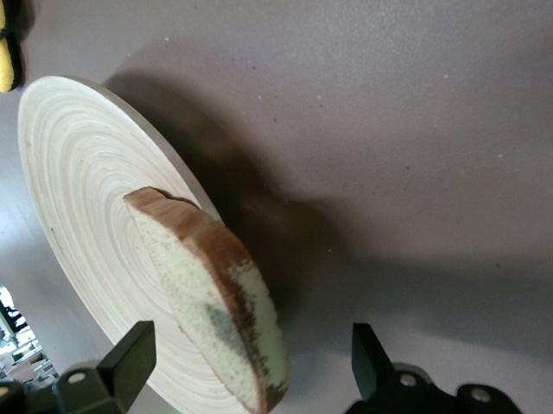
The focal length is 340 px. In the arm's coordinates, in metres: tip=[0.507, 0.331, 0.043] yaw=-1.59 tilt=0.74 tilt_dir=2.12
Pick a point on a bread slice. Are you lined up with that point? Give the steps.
Bread slice: at (212, 282)
Going straight down, the gripper lands at: (256, 329)
Gap right in the image ≈ -0.006 m
Gap up in the image ≈ 0.040 m
Image right, in the arm's axes = (cos(yaw), sin(yaw)) = (cos(-1.59), sin(-1.59)) = (-0.019, -1.000)
Image up, in the arm's axes = (-sin(yaw), cos(yaw)) = (1.000, -0.019)
Move = gap right × image right + gap up × image up = -0.006 × (-0.019, -1.000) + 0.040 × (1.000, -0.019) = (0.040, 0.005) m
New position = tip + move = (0.507, 0.331) + (0.040, 0.005) = (0.547, 0.336) m
Distance to move = √(0.040² + 0.005²) = 0.040 m
Lined up (within 0.02 m)? 0.040 ≥ 0.02, so no
